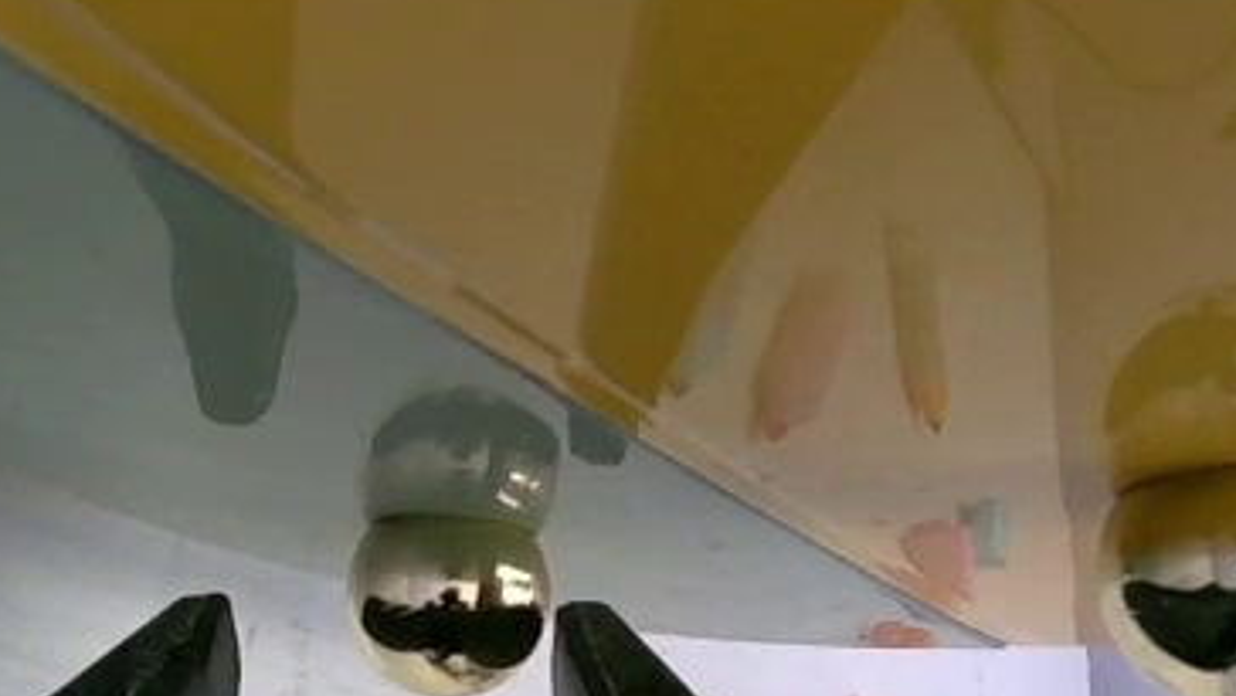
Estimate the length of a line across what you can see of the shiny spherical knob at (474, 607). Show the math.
Physical size ≈ 2.1 cm
Endpoints: (351, 607), (548, 607)
Apparent size = 548 − 351 = 197 px
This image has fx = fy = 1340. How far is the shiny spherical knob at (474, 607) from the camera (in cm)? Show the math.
Depth = focal length × physical size / apparent size = 1340 × 2.1 / 197 = 14.3 cm
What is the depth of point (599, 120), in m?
0.062
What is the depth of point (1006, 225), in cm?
6.8
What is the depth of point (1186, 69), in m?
0.054
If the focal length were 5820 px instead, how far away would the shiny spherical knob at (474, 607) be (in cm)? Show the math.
Depth = focal length × physical size / apparent size = 5820 × 2.1 / 197 = 62.0 cm
